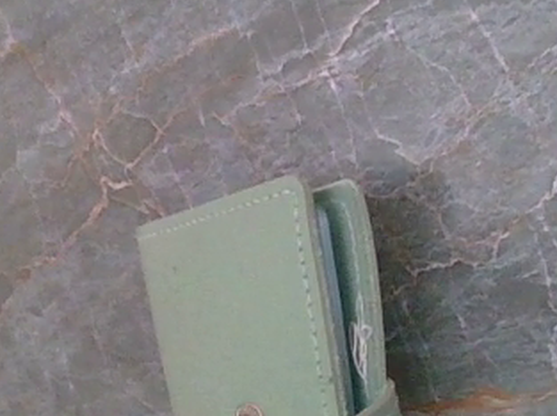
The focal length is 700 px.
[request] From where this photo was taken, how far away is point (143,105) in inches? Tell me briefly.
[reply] From the viewpoint of this photo, point (143,105) is 8.1in away.
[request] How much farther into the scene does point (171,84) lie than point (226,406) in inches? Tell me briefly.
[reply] Point (171,84) is farther from the camera than point (226,406) by 1.8in.
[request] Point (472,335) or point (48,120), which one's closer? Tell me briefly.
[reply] Of point (48,120) and point (472,335), the one in front from the camera's view is point (472,335).
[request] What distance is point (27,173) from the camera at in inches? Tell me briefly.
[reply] Relative to the camera, point (27,173) sits at a depth of 9.5in.
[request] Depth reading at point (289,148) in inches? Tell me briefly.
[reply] Relative to the camera, point (289,148) sits at a depth of 7.0in.
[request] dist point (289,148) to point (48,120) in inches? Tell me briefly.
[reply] The vector from point (289,148) to point (48,120) has a length of 3.8in.
